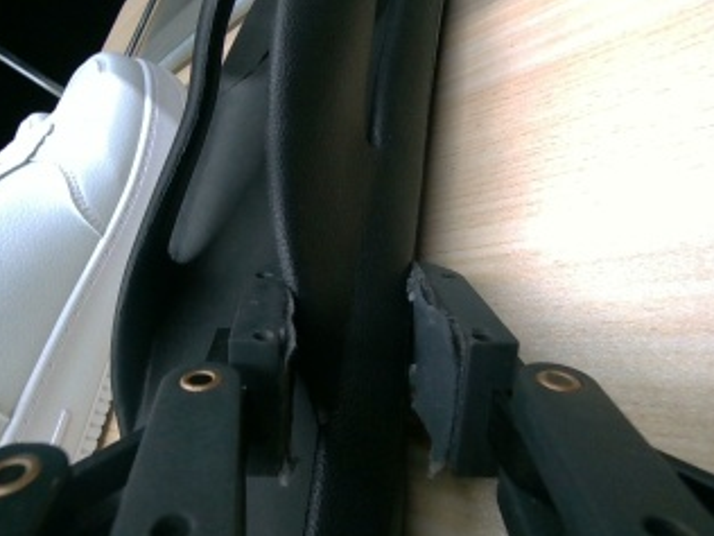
Estimate the real-world distance between the spot at column 385, row 516 and the spot at column 30, row 288. (Unit: centimeters) Answer: 16.8cm
Need depth of the spot at column 263, row 381 from the camera. (Unit: centimeters) Answer: 7.2cm
What depth would a depth sensor at the camera report for the spot at column 364, row 392 (centimeters)? Answer: 8.4cm
Can you tell how far the spot at column 489, row 283 is from the camera (centimeters)? Answer: 11.5cm
